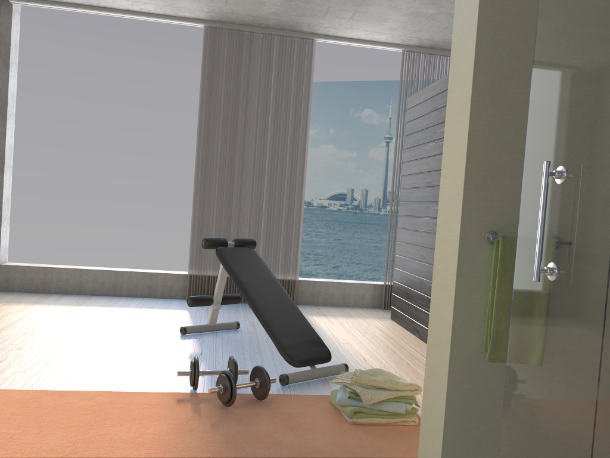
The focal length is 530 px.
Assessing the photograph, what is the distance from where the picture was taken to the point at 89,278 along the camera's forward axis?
205 inches

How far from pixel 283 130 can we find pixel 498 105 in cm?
372

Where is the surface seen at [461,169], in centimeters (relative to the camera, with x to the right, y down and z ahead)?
(53, -20, 181)

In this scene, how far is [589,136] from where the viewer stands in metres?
1.22

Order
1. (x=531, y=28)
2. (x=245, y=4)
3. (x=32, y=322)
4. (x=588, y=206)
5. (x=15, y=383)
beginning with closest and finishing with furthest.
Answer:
(x=588, y=206), (x=531, y=28), (x=15, y=383), (x=32, y=322), (x=245, y=4)

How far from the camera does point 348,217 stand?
3565 centimetres

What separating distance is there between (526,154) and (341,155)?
114 ft

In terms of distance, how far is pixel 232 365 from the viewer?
112 inches

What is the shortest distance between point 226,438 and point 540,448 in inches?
53.9

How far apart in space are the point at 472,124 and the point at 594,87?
1.88 ft

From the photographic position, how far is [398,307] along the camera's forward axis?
4940 mm

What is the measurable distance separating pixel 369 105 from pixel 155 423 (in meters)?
34.3

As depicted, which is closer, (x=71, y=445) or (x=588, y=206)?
(x=588, y=206)

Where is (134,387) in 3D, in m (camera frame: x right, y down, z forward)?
(-0.90, 0.84, 2.79)

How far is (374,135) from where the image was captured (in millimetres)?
34940

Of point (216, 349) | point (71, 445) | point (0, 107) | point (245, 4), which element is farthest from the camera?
point (0, 107)

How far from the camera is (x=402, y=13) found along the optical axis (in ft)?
15.1

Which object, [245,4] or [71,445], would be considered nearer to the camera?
[71,445]

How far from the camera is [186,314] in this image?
467 cm

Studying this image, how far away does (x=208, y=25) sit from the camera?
17.0 ft

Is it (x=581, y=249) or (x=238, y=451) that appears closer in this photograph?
(x=581, y=249)

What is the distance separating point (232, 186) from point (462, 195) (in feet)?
12.3

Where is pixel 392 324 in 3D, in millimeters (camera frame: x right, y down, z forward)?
(810, 882, 4903)
